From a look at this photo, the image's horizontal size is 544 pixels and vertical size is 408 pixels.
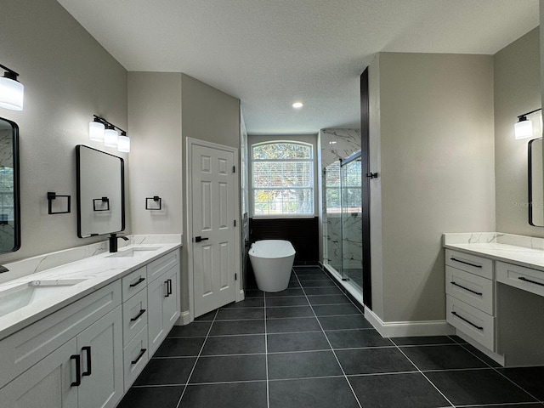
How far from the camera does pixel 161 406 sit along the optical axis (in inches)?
58.7

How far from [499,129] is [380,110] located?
113 cm

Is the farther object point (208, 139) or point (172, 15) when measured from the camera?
point (208, 139)

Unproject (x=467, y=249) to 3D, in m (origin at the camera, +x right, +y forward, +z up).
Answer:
(1.65, 2.00, -0.38)

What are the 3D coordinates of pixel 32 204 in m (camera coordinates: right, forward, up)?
(-1.49, 1.47, 0.00)

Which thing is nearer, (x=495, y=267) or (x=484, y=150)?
(x=495, y=267)

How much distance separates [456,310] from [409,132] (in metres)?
1.69

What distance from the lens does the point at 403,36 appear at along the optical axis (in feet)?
6.69

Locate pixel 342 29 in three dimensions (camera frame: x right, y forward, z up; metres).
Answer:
(0.58, 1.95, 1.44)

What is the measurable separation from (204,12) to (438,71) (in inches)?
85.2

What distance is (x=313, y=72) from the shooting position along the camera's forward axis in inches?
102

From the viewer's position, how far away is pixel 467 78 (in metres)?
2.28

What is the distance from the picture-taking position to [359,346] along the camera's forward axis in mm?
2092

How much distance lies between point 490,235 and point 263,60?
9.06ft

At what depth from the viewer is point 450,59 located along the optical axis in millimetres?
2275

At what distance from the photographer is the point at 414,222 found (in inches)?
88.4

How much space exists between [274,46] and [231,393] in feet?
9.11

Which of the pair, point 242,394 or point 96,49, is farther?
point 96,49

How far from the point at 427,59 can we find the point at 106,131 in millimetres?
3014

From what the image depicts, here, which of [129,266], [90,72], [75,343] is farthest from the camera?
[90,72]

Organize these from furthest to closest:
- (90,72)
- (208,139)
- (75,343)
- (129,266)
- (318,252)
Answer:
(318,252) > (208,139) > (90,72) > (129,266) > (75,343)

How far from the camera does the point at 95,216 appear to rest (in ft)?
6.52

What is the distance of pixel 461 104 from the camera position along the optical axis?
2270 millimetres
